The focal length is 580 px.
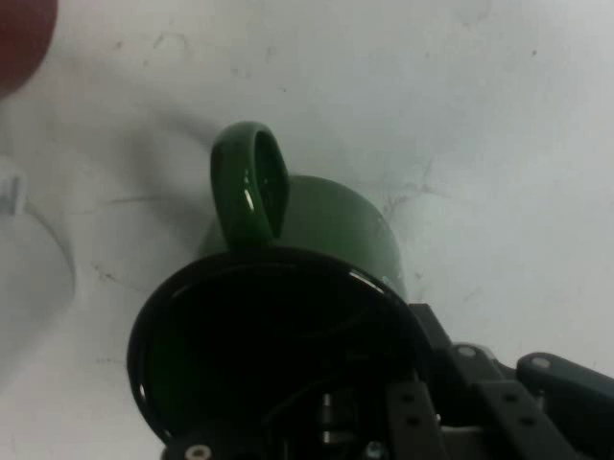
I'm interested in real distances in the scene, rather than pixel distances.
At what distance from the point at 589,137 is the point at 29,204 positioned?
22.6 centimetres

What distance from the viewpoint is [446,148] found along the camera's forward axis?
22.8 centimetres

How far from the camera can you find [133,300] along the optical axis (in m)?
0.255

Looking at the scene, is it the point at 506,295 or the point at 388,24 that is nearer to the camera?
the point at 388,24

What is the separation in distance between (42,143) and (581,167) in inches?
8.43

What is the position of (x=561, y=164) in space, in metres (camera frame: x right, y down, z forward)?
(0.099, -0.025, 0.229)

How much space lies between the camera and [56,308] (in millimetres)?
252

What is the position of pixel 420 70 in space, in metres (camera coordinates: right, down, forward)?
(0.043, -0.060, 0.220)

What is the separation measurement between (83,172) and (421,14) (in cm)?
14.6

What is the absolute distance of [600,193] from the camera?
0.760ft

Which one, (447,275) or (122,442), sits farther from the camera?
(122,442)

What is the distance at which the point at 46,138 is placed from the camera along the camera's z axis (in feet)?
0.772

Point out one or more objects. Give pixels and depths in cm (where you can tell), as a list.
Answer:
- white mug [30, 279]: 24.0 cm
- green mug [336, 226]

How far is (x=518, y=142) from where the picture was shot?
227 millimetres

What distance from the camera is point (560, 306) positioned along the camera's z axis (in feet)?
0.810

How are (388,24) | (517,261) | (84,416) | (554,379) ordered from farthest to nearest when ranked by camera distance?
(84,416) > (517,261) > (388,24) > (554,379)

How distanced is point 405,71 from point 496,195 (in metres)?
0.062

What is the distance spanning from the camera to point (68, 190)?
241 mm
